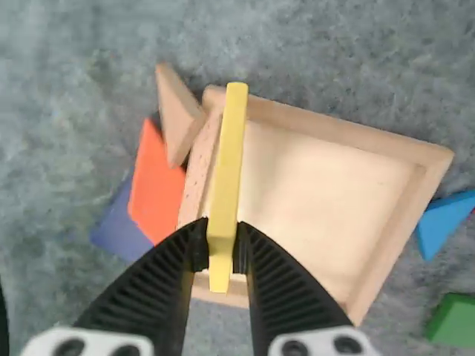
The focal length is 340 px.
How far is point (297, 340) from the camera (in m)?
0.074
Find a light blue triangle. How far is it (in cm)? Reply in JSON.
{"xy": [444, 222], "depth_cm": 18.1}
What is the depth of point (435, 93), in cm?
16.2
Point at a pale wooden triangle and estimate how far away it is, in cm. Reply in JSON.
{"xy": [177, 111], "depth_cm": 16.1}
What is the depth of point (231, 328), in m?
0.227
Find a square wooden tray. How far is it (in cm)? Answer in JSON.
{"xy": [326, 130], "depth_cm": 16.5}
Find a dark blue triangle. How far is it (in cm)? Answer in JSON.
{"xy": [119, 227], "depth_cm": 18.9}
